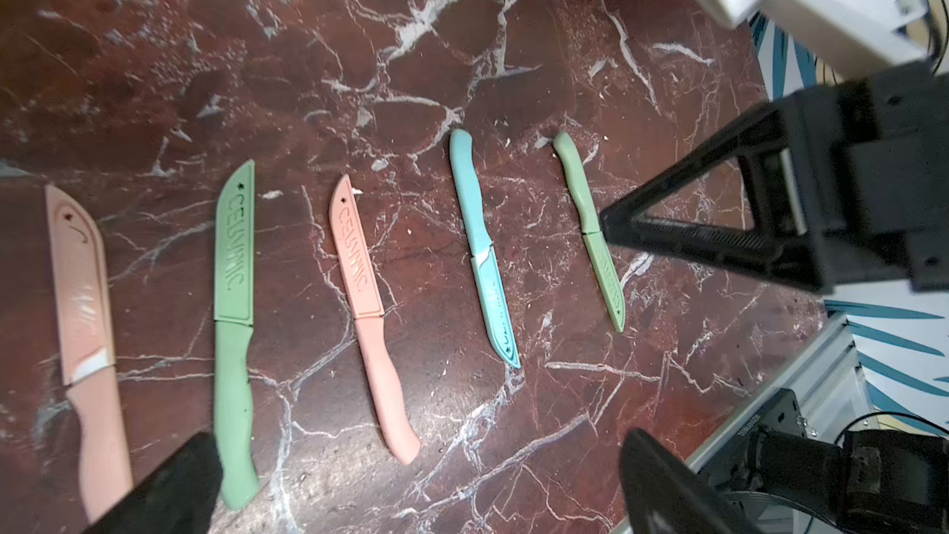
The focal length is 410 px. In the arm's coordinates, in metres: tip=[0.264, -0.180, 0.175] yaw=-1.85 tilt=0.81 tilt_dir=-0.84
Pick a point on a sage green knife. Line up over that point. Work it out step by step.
Sage green knife: at (234, 203)
Going straight down, the gripper lands at: (278, 361)
Gap right in the image ≈ -0.030 m
Gap up in the image ≈ 0.082 m
Image right, in the arm's axes = (cos(yaw), sin(yaw)) = (cos(-1.85), sin(-1.85)) = (-0.276, -0.961)
Image up, in the arm's axes = (-sin(yaw), cos(yaw)) = (0.961, -0.276)
Move = gap right · image right + gap up · image up = -0.030 · (-0.276, -0.961) + 0.082 · (0.961, -0.276) = (0.087, 0.006) m
Target = tip + move = (0.264, -0.180) + (0.087, 0.006) = (0.351, -0.174) m
Length of the move = √(0.087² + 0.006²) = 0.087 m
Lined up before moving (within 0.02 m)? 0.087 ≥ 0.02, so no
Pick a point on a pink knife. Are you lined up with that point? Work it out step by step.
Pink knife: at (76, 241)
Going straight down, the gripper lands at: (278, 361)
Gap right in the image ≈ -0.098 m
Gap up in the image ≈ 0.057 m
Image right, in the arm's axes = (cos(yaw), sin(yaw)) = (cos(-1.85), sin(-1.85)) = (-0.276, -0.961)
Image up, in the arm's axes = (-sin(yaw), cos(yaw)) = (0.961, -0.276)
Move = gap right · image right + gap up · image up = -0.098 · (-0.276, -0.961) + 0.057 · (0.961, -0.276) = (0.082, 0.078) m
Target = tip + move = (0.264, -0.180) + (0.082, 0.078) = (0.346, -0.102) m
Length of the move = √(0.082² + 0.078²) = 0.113 m
Lined up (within 0.02 m)? 0.113 ≥ 0.02, so no
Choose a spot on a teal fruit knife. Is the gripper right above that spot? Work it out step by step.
Teal fruit knife: at (486, 269)
Going straight down, the gripper lands at: (278, 361)
Gap right in the image ≈ 0.143 m
Gap up in the image ≈ 0.053 m
Image right, in the arm's axes = (cos(yaw), sin(yaw)) = (cos(-1.85), sin(-1.85)) = (-0.276, -0.961)
Image up, in the arm's axes = (-sin(yaw), cos(yaw)) = (0.961, -0.276)
Move = gap right · image right + gap up · image up = 0.143 · (-0.276, -0.961) + 0.053 · (0.961, -0.276) = (0.011, -0.152) m
Target = tip + move = (0.264, -0.180) + (0.011, -0.152) = (0.275, -0.332) m
Length of the move = √(0.011² + (-0.152)²) = 0.152 m
Lined up (within 0.02 m)? 0.152 ≥ 0.02, so no
